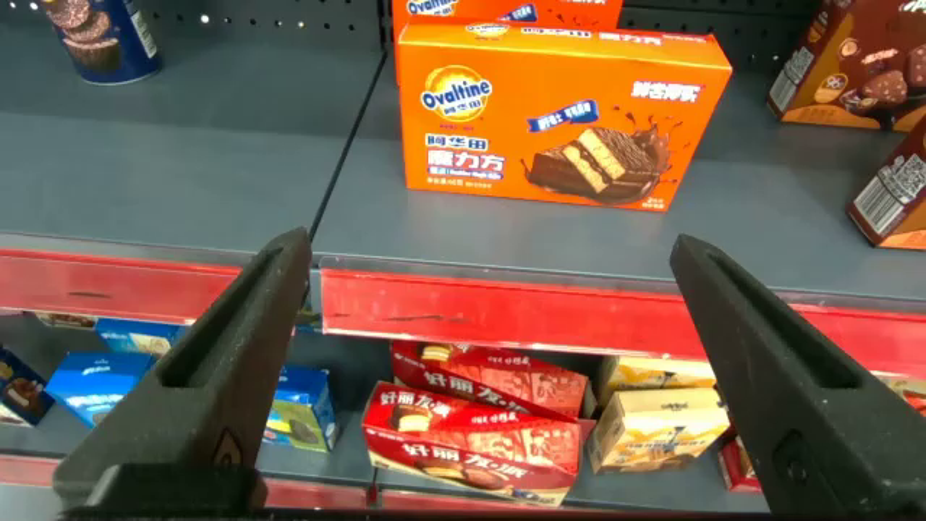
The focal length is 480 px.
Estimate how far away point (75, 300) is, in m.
0.285
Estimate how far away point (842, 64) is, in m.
0.344
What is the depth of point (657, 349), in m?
0.269
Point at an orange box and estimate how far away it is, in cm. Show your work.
Pixel: (557, 115)
Opposite edges: (401, 103), (707, 125)
Apparent size = √((707 − 401)² + (125 − 103)²) = 307 px
Actual size ≈ 16.8 cm
Distance from the camera = focal length × actual size / apparent size = 480 × 16.8 / 307 = 26.3 cm
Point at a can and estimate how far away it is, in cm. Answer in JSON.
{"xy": [104, 35], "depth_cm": 37.2}
